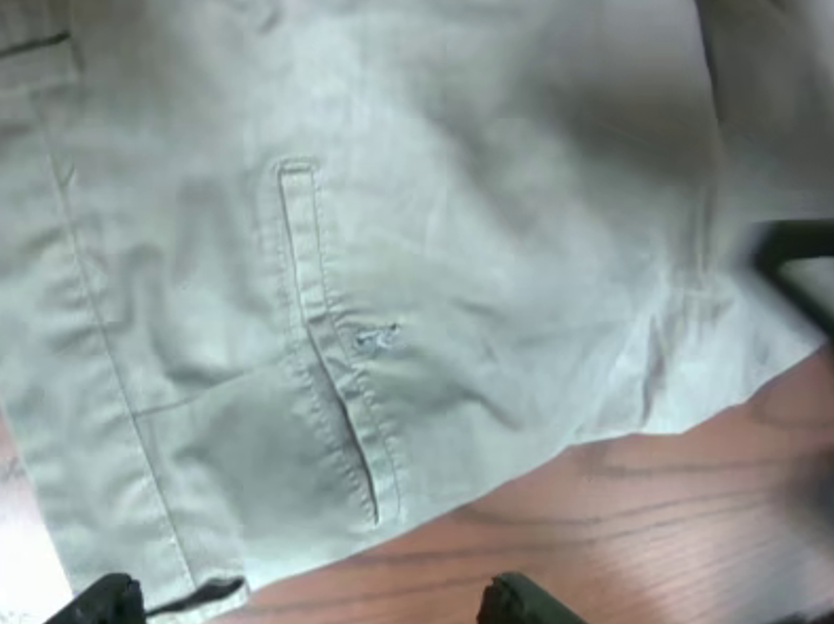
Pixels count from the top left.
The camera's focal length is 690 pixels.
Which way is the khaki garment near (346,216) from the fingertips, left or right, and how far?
0.011m right.
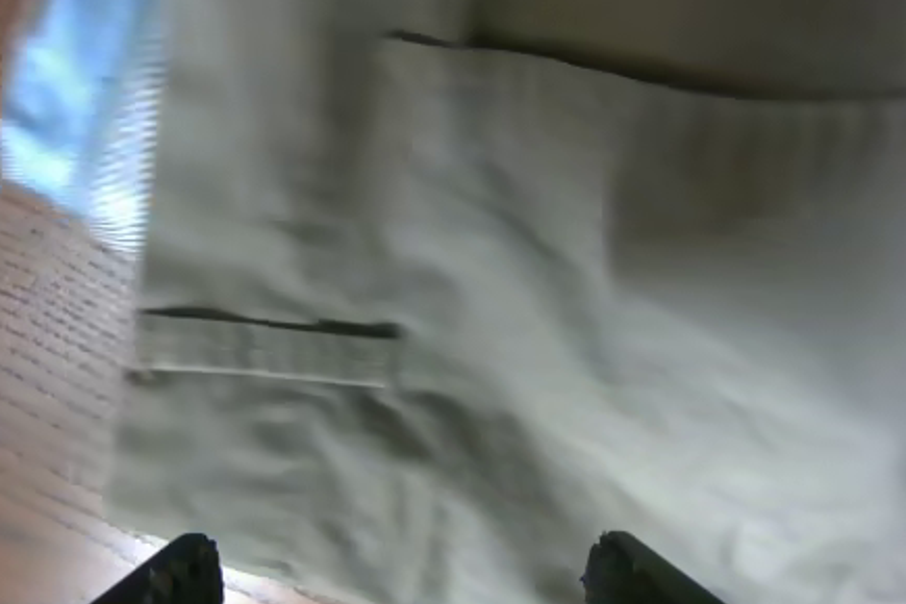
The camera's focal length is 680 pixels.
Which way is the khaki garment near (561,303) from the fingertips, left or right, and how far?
0.040m right.
